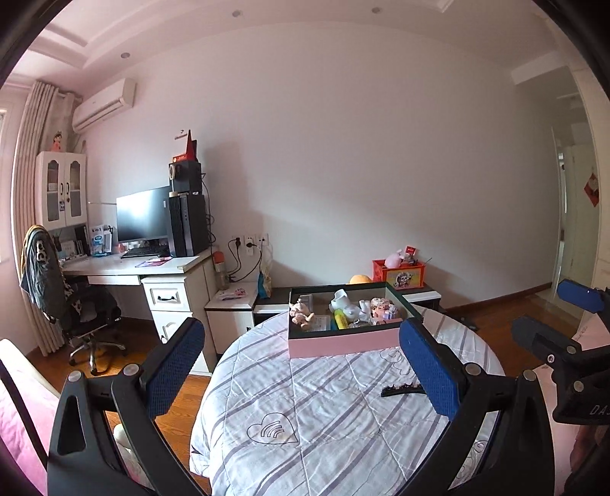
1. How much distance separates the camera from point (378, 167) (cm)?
147.5 cm.
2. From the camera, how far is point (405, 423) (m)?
0.232 m.
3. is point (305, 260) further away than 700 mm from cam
Yep.
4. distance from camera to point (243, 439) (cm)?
22.8 cm.
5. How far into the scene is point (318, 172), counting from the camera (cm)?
148.4 cm.
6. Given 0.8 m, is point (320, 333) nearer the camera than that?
Yep.
